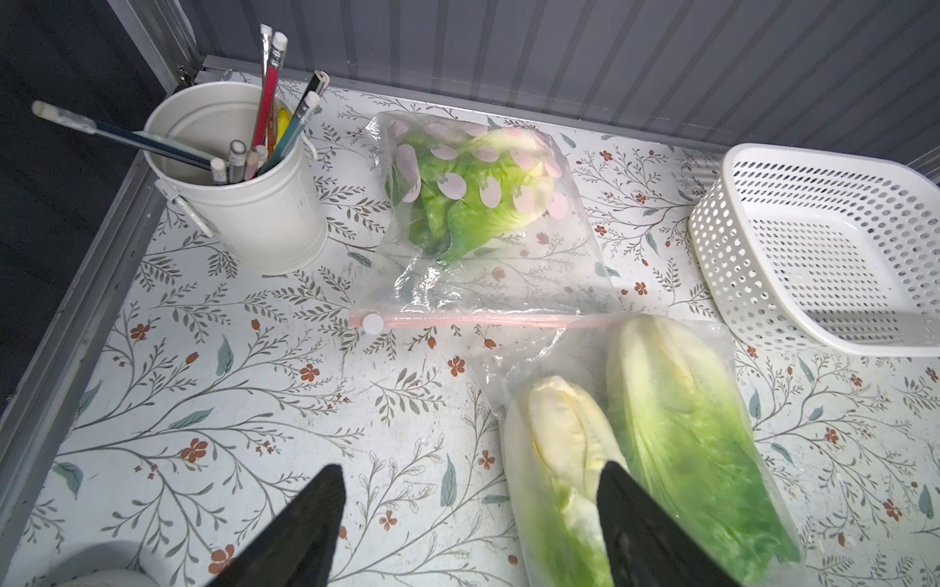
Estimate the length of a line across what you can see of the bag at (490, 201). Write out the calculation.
True size ~ 17.8 cm
Edges: (481, 323), (497, 127)
Apparent size = sqrt((497 - 481)**2 + (323 - 127)**2) = 197 px
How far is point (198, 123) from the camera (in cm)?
24.6
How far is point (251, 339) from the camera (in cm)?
28.4
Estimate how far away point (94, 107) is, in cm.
32.9
